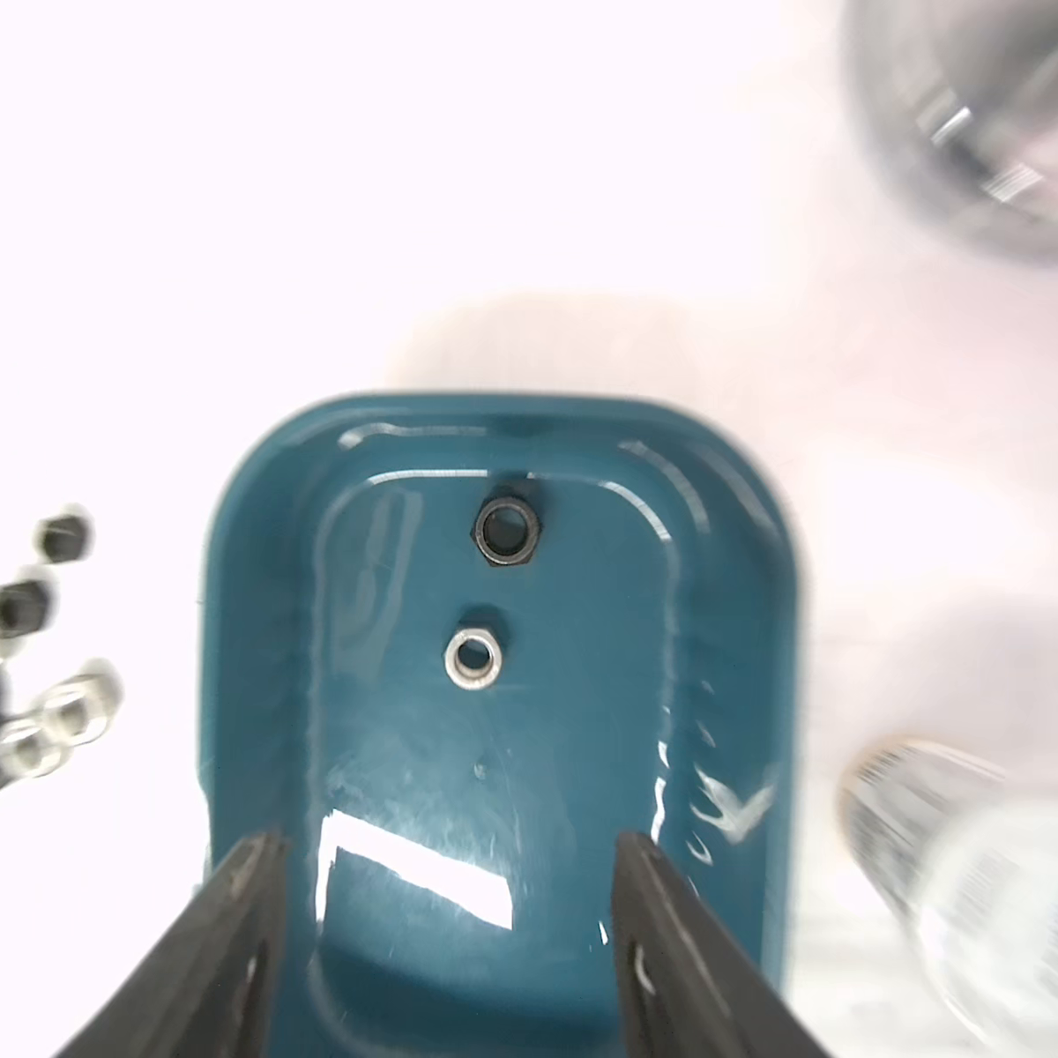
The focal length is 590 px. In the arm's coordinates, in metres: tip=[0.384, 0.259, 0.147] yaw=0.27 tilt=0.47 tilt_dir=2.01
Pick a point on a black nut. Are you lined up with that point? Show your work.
Black nut: at (507, 523)
Spot straight below the gripper: (487, 677)
Error right in the image ≈ 0.007 m
Error up in the image ≈ 0.052 m
Image right, in the arm's axes = (cos(yaw), sin(yaw)) = (cos(0.27), sin(0.27)) = (0.964, 0.267)
Image up, in the arm's axes = (-sin(yaw), cos(yaw)) = (-0.267, 0.964)
Move = error right × image right + error up × image up = 0.007 × (0.964, 0.267) + 0.052 × (-0.267, 0.964) = (-0.007, 0.052) m
Target = tip + move = (0.384, 0.259) + (-0.007, 0.052) = (0.377, 0.311) m
Distance to move = √((-0.007)² + 0.052²) = 0.052 m
Lined up (within 0.02 m)? 0.052 ≥ 0.02, so no
